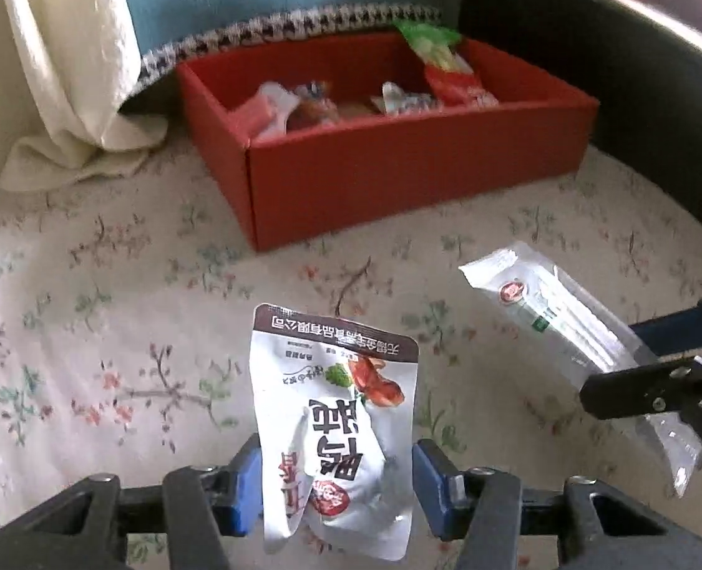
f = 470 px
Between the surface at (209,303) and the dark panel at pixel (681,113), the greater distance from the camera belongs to the dark panel at pixel (681,113).
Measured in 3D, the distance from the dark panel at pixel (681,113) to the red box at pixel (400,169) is 270 millimetres.
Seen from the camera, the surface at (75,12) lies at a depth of 233 millimetres.
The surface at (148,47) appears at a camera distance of 301 millimetres.
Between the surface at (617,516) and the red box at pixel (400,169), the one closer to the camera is the surface at (617,516).
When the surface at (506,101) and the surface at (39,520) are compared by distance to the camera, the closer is the surface at (39,520).
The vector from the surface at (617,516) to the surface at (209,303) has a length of 213 millimetres.
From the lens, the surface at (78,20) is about 237 millimetres away.
